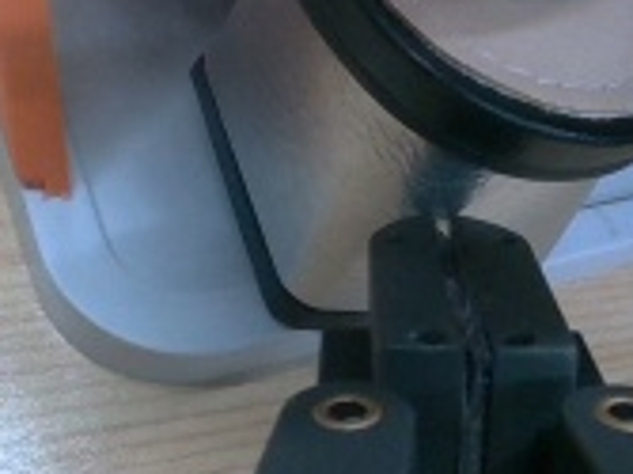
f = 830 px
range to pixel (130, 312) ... 119 millimetres
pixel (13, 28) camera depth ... 111 millimetres
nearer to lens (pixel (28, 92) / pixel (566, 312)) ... pixel (28, 92)
